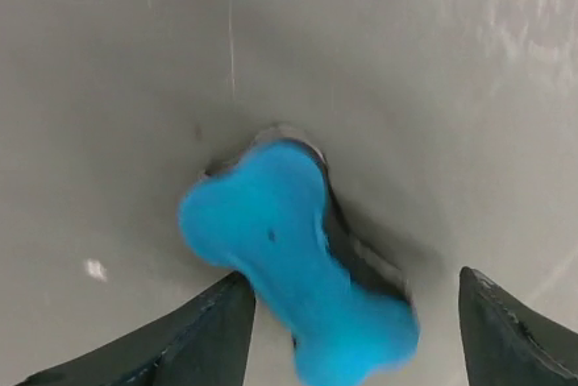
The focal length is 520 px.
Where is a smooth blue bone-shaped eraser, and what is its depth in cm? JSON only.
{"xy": [260, 219], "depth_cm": 12.1}
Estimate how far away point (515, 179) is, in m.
0.151
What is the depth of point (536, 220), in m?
0.157
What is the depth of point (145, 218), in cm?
14.3
